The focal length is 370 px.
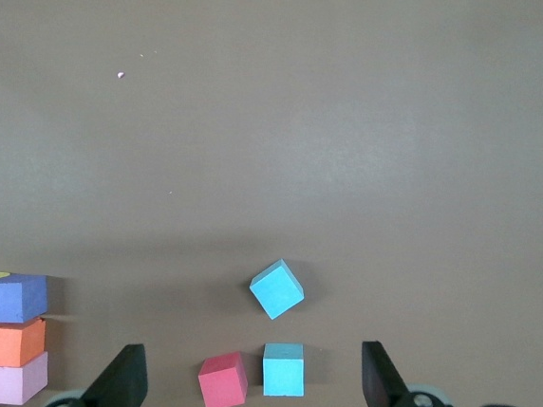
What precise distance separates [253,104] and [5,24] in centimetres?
42.1

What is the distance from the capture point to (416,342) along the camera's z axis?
594mm

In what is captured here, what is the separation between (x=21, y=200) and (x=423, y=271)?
673mm

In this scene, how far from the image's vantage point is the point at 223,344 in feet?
1.990

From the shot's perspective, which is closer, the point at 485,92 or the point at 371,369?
the point at 371,369

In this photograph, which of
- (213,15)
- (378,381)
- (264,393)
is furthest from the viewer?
(213,15)

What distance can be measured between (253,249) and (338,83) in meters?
0.298

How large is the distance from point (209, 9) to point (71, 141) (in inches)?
12.10

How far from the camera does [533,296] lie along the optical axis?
58.3 centimetres

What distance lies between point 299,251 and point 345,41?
13.50 inches

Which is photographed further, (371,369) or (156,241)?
(156,241)

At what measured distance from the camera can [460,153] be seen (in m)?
0.581

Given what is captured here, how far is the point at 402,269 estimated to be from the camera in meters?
0.591

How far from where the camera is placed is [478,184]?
581mm

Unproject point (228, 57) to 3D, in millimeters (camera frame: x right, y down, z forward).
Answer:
(-68, -232, 590)

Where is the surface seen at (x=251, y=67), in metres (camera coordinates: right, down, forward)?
(-0.032, -0.215, 0.589)

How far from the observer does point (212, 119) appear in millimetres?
595

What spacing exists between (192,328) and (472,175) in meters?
0.522

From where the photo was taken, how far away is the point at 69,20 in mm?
599

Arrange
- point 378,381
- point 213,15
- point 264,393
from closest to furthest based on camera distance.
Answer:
point 378,381 → point 264,393 → point 213,15

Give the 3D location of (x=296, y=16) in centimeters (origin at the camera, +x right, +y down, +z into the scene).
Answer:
(4.0, -29.5, 58.4)

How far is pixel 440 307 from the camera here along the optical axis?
590mm

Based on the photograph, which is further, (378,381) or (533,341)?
(533,341)
